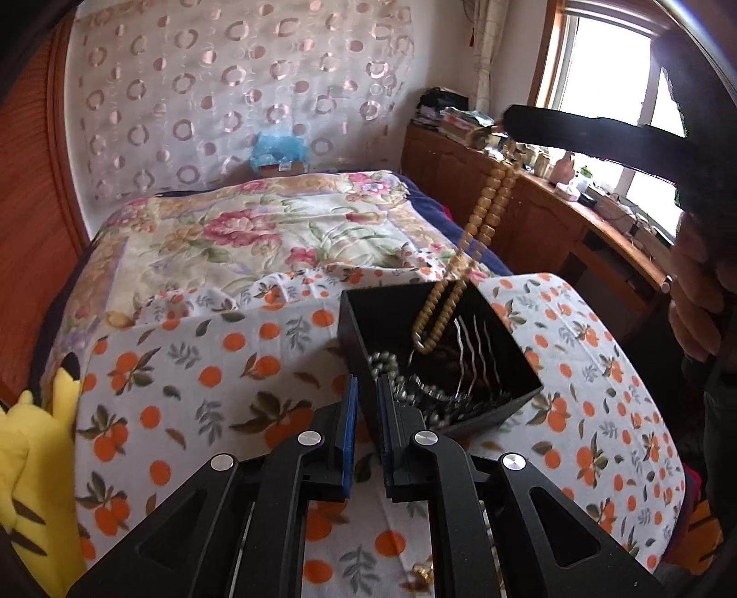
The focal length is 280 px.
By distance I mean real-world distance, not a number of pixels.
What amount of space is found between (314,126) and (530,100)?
1472mm

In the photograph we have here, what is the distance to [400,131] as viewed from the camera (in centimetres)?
181.1

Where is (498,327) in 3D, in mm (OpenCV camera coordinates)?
(113, 12, 227)

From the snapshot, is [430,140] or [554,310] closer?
[554,310]

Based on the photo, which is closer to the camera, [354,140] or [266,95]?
[266,95]

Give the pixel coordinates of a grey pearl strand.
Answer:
(391,368)

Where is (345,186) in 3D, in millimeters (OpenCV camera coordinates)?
(-102, -570, 1187)

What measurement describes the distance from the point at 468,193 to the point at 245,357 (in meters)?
1.682

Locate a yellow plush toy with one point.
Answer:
[42,441]

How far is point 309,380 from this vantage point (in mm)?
224

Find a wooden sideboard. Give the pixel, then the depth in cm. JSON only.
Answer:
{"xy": [543, 216], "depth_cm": 113.1}

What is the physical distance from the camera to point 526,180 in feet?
3.791

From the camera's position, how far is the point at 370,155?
1.863 meters

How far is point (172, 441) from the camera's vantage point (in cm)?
16.2

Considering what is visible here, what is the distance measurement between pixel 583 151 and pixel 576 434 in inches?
10.51

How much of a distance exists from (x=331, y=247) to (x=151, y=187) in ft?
5.017

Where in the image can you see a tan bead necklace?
(488, 207)

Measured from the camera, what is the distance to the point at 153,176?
127.8cm

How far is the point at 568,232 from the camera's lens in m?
1.032

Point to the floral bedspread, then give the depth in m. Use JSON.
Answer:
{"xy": [257, 230], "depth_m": 0.873}

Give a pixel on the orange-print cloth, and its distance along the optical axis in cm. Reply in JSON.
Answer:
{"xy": [221, 363], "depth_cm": 21.8}

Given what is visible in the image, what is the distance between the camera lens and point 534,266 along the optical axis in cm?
126.5

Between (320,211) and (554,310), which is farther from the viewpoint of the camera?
(320,211)
